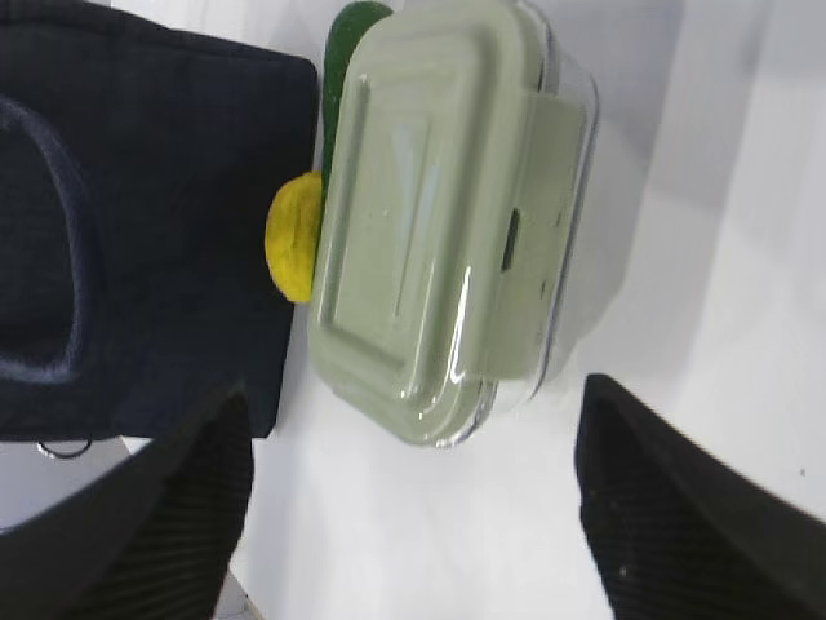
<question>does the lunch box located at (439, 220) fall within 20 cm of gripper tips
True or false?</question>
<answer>true</answer>
